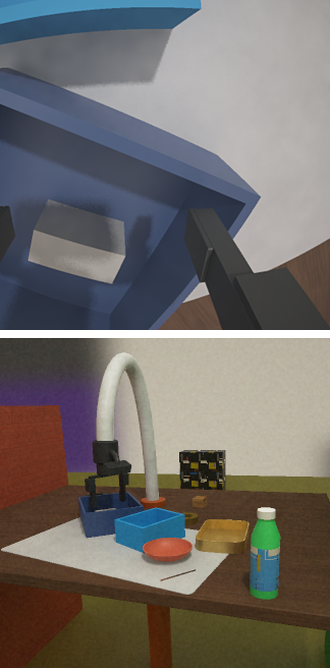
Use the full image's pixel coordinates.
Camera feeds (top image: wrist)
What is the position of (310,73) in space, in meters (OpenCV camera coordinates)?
(0.125, -0.074, 0.185)

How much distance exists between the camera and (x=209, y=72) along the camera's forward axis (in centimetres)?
17.1

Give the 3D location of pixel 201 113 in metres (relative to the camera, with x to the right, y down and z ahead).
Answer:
(0.027, -0.037, 0.181)

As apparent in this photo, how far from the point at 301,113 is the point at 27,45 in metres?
0.217

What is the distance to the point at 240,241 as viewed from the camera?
0.232m

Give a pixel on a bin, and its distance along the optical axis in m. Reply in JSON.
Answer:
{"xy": [80, 178], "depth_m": 0.179}

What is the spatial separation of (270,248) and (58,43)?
10.42 inches

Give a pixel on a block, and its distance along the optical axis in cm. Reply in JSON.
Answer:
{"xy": [78, 242], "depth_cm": 15.2}

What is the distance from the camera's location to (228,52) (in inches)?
6.62

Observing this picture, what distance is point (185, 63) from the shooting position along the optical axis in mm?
166

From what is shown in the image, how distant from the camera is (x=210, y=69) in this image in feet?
0.559

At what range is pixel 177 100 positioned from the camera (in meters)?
0.174

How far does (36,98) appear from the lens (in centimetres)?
10.0

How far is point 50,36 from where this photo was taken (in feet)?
0.468
